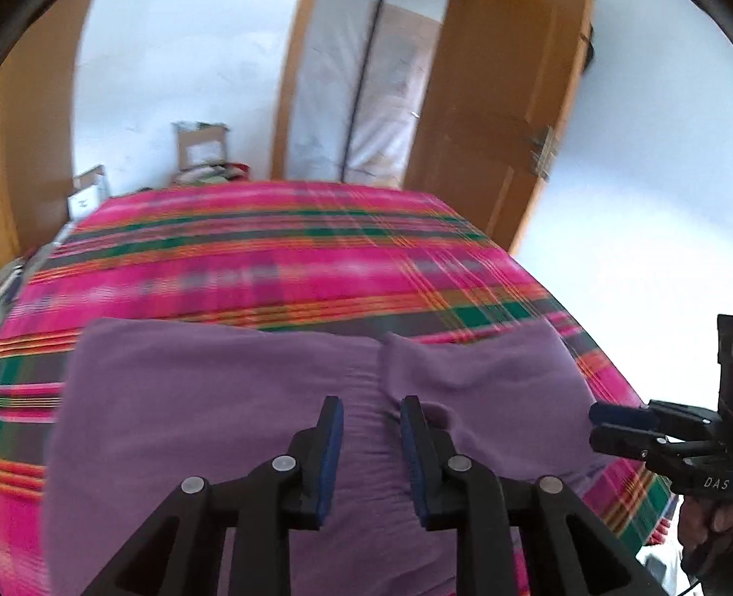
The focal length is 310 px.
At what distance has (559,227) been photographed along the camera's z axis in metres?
1.079

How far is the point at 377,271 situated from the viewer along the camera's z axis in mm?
355

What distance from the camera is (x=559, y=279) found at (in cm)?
110.7

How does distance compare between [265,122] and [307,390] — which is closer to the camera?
[307,390]

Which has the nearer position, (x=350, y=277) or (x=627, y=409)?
(x=627, y=409)

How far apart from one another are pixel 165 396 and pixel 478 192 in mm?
1273

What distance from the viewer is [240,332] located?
0.182 meters

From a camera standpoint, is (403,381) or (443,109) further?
(443,109)

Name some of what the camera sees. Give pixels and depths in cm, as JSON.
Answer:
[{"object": "pink plaid bed", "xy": [277, 255], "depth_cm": 34.6}, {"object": "purple fleece garment", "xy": [217, 399], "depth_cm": 15.3}, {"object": "wooden door", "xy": [500, 126], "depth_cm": 97.5}]

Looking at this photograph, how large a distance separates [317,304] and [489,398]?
17.6 cm

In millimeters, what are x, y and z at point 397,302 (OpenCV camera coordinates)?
(32, 5, 312)

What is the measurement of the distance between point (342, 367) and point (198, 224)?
1.123 ft

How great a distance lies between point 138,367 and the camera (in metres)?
0.152

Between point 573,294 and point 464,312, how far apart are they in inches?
40.98

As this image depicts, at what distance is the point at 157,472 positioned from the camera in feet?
0.369

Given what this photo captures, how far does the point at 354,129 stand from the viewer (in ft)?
5.097

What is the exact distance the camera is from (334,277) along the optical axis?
329mm

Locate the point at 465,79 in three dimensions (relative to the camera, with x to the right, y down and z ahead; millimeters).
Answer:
(462, -1062, 1127)
